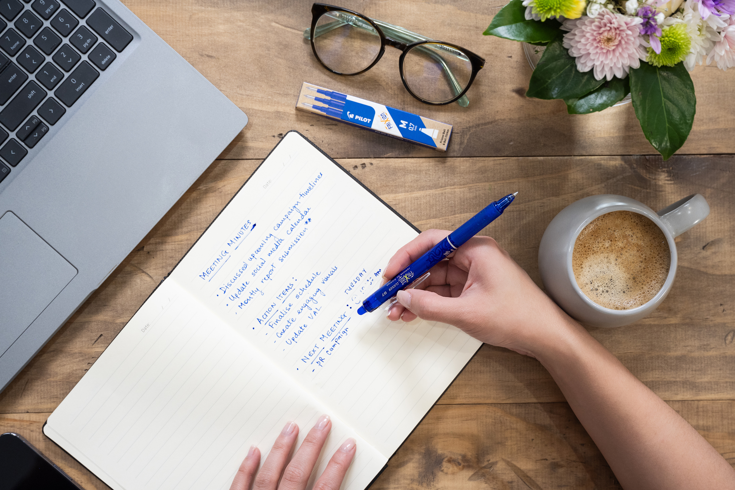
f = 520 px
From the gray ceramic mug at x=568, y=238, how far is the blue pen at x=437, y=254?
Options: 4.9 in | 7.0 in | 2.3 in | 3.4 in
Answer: 3.4 in
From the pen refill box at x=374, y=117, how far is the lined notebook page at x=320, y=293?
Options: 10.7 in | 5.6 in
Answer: 5.6 in
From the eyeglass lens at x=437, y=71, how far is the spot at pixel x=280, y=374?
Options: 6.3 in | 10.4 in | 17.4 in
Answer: 10.4 in
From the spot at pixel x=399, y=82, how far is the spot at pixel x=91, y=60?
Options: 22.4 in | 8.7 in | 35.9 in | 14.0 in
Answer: 8.7 in
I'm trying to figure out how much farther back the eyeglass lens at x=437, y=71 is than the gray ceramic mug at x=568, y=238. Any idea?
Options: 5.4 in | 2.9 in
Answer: 2.9 in
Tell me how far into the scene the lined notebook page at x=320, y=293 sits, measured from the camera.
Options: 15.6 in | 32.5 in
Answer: 15.6 in
